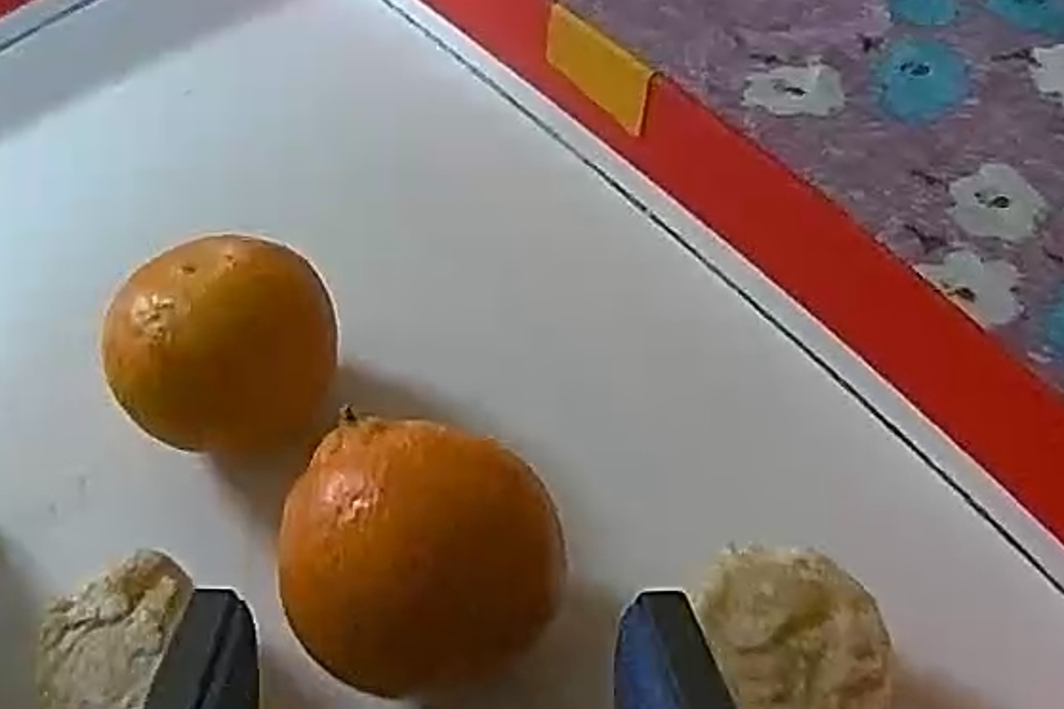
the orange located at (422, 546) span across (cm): 3.3
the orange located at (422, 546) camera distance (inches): 5.1
